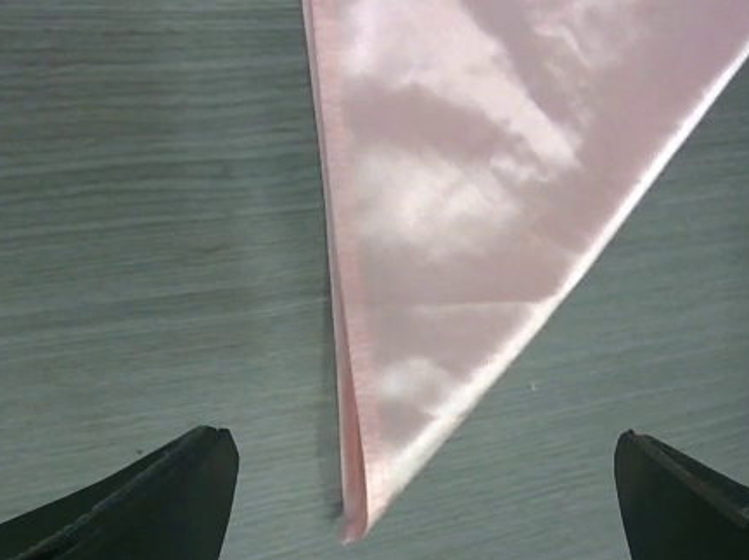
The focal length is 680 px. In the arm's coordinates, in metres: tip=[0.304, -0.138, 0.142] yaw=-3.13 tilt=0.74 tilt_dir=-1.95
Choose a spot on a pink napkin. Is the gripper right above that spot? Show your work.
Pink napkin: pixel (509, 90)
Spot straight below the gripper: (318, 347)
Gap right in the picture ~ 0.078 m
Gap up in the picture ~ 0.100 m
Picture right, in the arm's axes = (cos(yaw), sin(yaw)) = (cos(-3.13), sin(-3.13)) = (-1.000, -0.012)
Picture up, in the arm's axes = (-sin(yaw), cos(yaw)) = (0.012, -1.000)
Move = gap right * picture right + gap up * picture up = 0.078 * (-1.000, -0.012) + 0.100 * (0.012, -1.000) = (-0.077, -0.101) m
Goal = tip + move = (0.304, -0.138) + (-0.077, -0.101) = (0.227, -0.239) m
Length of the move = sqrt((-0.077)**2 + (-0.101)**2) = 0.127 m
Lined up (within 0.02 m)? 0.127 >= 0.02, so no
